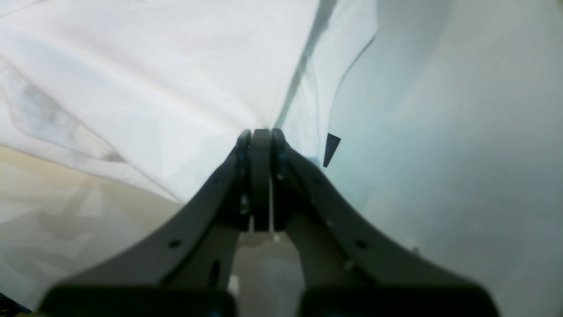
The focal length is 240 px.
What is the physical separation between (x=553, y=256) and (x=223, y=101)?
0.789 ft

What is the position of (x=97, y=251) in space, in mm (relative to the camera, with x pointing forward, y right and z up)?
(170, -131, -66)

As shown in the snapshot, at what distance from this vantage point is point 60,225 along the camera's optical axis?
168 millimetres

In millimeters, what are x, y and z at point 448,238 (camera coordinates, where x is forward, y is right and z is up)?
(159, 112, -53)

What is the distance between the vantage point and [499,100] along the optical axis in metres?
0.144

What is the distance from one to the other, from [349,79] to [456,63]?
64 mm

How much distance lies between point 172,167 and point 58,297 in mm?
116

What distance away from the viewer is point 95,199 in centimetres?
16.2

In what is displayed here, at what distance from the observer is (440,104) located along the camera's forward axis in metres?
0.146

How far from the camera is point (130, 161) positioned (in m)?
0.149

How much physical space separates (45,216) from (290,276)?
7.03 inches

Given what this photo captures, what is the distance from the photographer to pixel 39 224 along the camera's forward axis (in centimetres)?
16.9

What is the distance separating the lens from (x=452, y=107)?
14.6 cm

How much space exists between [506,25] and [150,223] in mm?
249

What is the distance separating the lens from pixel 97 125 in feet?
0.479

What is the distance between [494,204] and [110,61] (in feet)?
0.838

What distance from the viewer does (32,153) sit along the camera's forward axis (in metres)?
0.153

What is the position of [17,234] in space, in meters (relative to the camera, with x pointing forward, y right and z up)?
(0.171, -0.191, -0.055)
